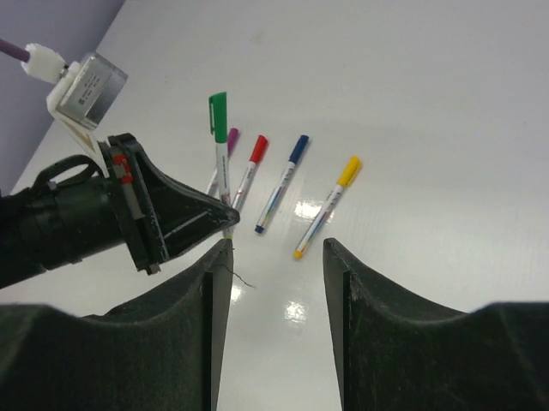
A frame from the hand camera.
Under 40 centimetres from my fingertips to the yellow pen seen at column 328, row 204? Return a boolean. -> True
